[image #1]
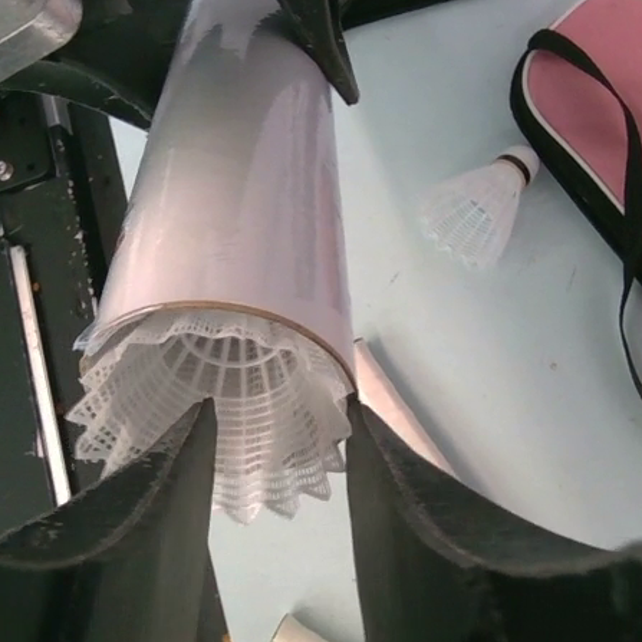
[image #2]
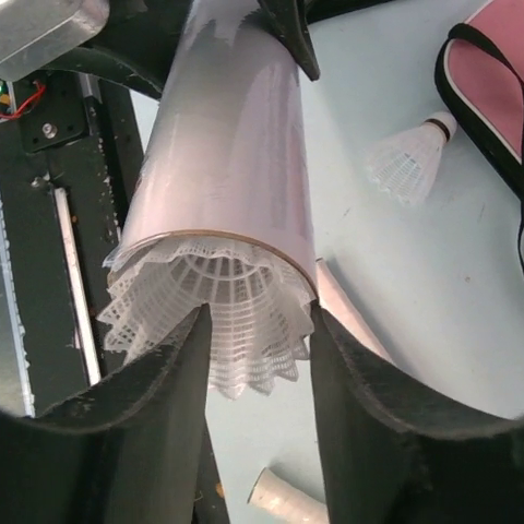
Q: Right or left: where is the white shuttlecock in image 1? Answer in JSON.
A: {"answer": "right"}
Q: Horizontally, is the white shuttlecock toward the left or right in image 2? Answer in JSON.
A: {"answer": "right"}
